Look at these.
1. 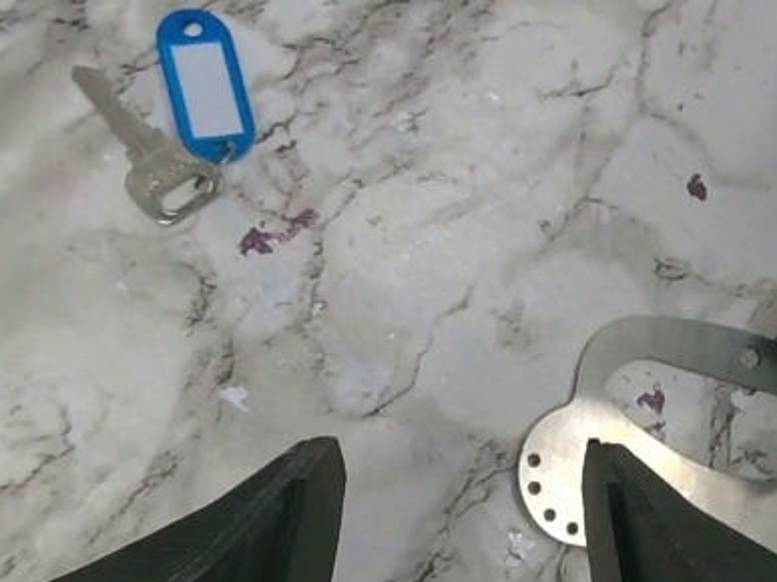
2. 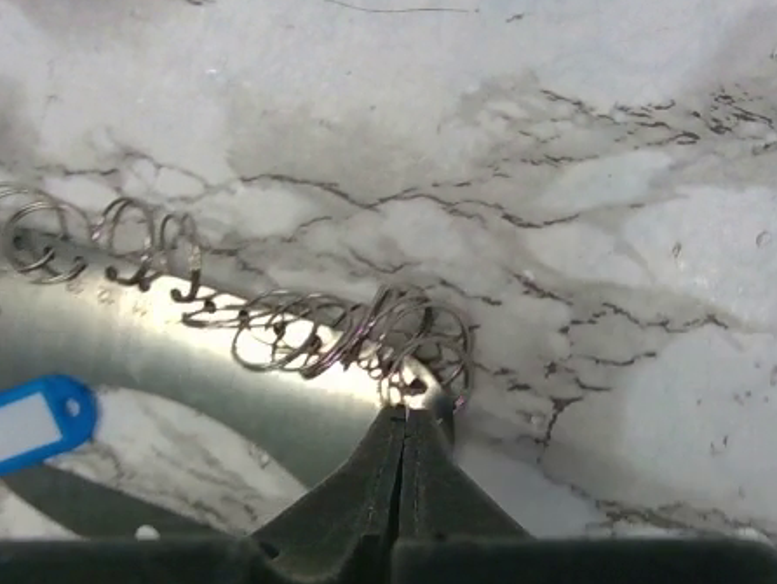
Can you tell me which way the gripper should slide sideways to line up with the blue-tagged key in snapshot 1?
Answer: left
